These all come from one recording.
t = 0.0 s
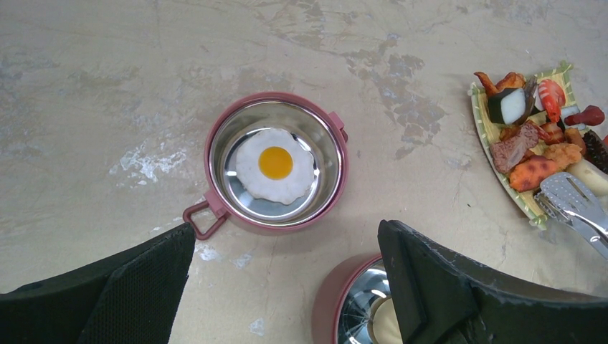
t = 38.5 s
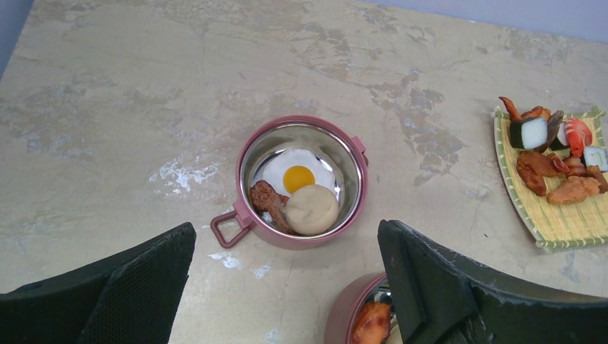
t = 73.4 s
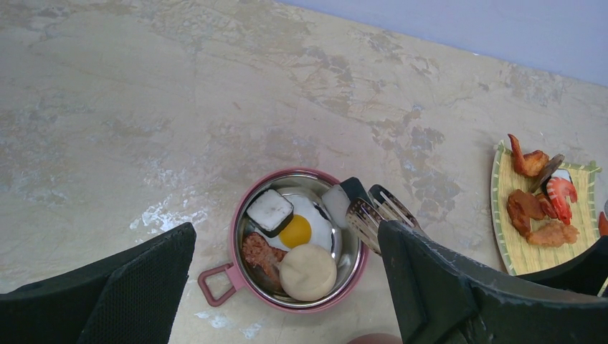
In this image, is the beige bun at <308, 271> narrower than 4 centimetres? No.
